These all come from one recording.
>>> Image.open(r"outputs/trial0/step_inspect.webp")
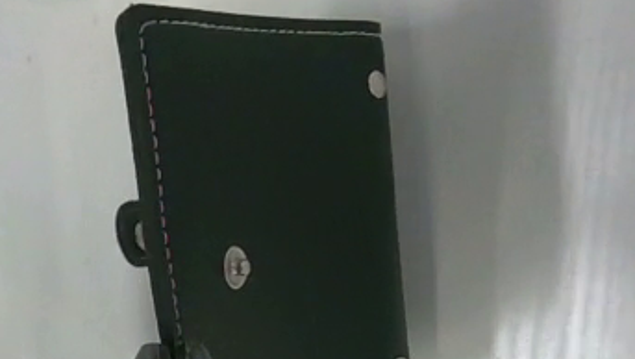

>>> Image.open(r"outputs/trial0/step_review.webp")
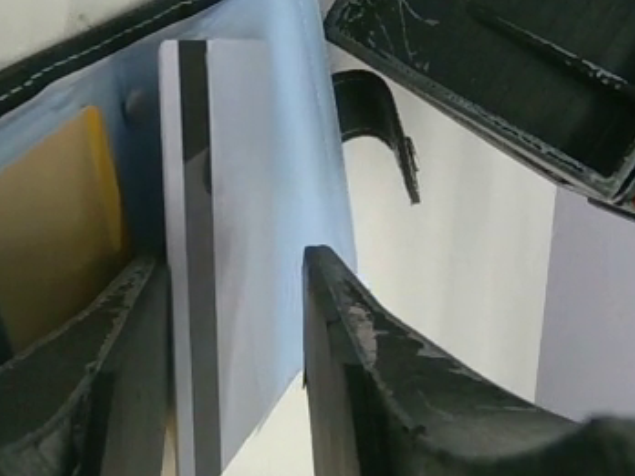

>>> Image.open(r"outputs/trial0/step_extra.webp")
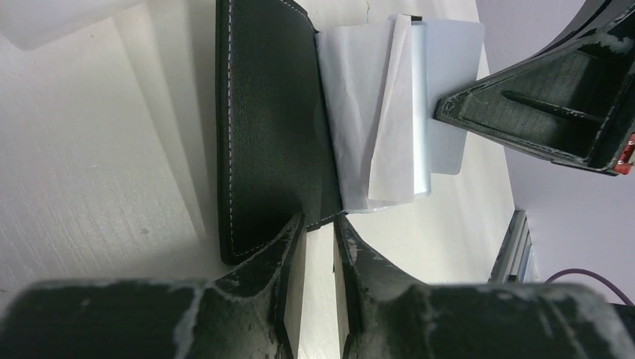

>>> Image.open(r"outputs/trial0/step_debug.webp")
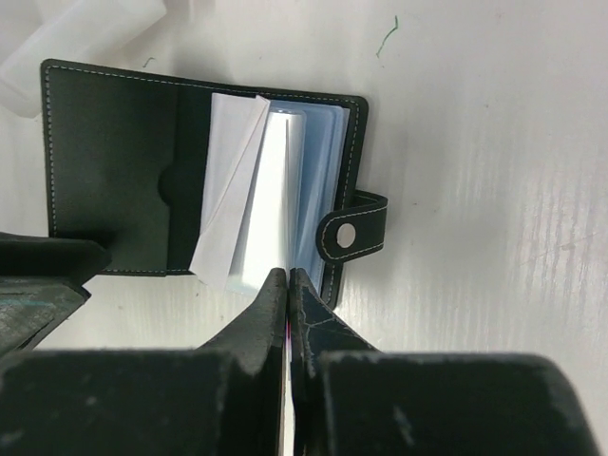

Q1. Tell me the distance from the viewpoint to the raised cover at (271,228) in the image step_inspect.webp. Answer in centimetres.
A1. 17.2 cm

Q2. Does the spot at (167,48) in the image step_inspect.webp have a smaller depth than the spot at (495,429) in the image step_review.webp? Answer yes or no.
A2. No

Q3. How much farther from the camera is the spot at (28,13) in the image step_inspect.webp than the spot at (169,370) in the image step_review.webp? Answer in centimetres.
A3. 17.2 cm

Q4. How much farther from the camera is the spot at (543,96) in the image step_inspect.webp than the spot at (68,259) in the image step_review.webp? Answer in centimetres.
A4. 9.4 cm

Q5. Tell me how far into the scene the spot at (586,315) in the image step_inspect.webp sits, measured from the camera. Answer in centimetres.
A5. 21.4 cm

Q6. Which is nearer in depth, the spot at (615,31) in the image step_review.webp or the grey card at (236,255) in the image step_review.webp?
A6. The grey card at (236,255) in the image step_review.webp

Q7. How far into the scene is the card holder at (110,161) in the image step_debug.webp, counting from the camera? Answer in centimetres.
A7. 18.9 cm

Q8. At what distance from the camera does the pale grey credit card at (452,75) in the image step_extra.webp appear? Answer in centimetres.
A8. 17.9 cm

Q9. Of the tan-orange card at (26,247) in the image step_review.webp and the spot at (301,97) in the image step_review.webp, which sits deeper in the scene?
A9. The spot at (301,97) in the image step_review.webp

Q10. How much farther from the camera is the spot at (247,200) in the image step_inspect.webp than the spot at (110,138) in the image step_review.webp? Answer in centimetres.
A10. 3.9 cm

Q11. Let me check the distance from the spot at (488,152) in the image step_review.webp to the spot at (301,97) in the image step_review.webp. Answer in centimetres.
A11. 24.2 cm

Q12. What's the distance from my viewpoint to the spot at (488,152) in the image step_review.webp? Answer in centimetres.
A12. 41.3 cm

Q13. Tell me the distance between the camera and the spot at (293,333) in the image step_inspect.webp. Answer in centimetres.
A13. 17.7 cm

